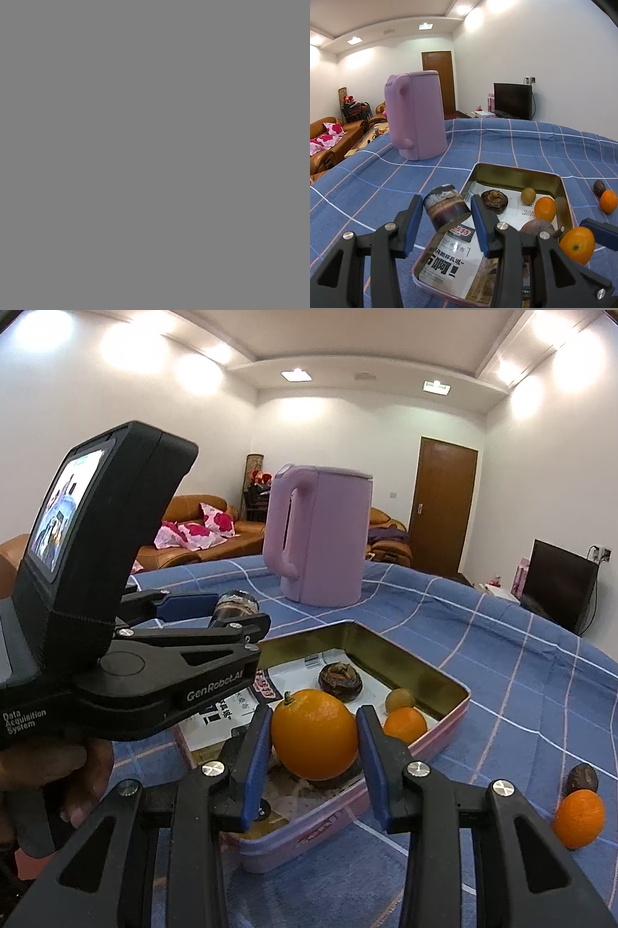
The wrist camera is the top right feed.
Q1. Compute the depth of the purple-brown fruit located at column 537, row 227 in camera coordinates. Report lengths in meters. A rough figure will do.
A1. 0.12 m

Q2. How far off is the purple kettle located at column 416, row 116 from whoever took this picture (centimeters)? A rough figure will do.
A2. 31 cm

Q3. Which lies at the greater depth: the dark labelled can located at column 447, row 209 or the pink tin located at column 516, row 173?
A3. The pink tin

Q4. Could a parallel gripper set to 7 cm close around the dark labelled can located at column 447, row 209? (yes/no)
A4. Yes

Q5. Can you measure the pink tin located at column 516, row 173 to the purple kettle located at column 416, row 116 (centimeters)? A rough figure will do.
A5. 24 cm

